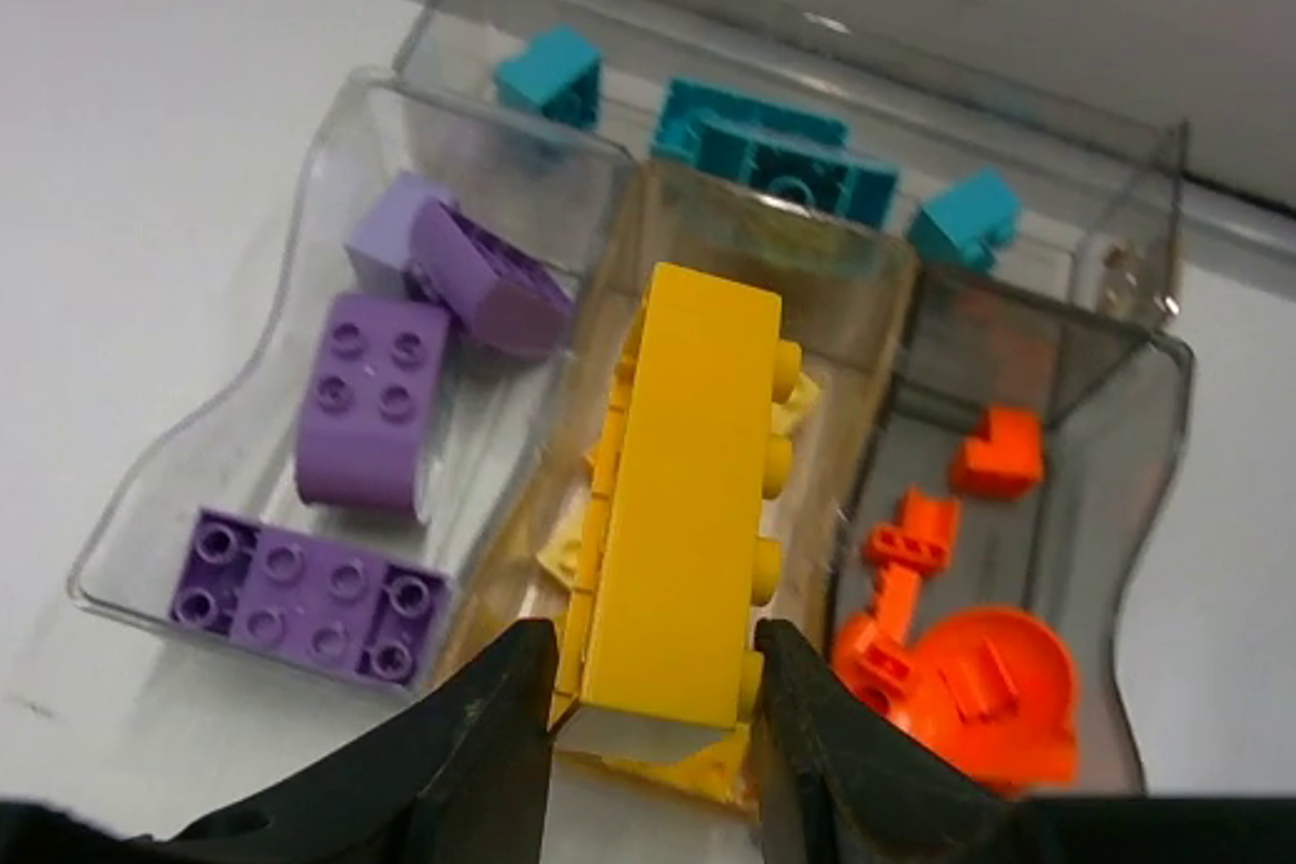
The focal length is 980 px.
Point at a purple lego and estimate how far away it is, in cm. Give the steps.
Pixel: (328, 608)
Edges: (289, 660), (326, 540)
Apparent size = sqrt((326 - 289)^2 + (660 - 540)^2) = 126 px
Actual size: about 3.0 cm
Distance from the camera = focal length * actual size / apparent size = 980 * 3.0 / 126 = 23.3 cm
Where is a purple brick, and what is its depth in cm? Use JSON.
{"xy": [500, 295], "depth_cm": 25.6}
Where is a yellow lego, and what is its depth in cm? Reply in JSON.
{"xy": [657, 682], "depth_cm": 11.4}
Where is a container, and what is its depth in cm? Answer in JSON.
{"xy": [540, 183], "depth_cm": 27.9}
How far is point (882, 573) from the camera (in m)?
0.288
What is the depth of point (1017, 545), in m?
0.306
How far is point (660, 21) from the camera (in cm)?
38.5
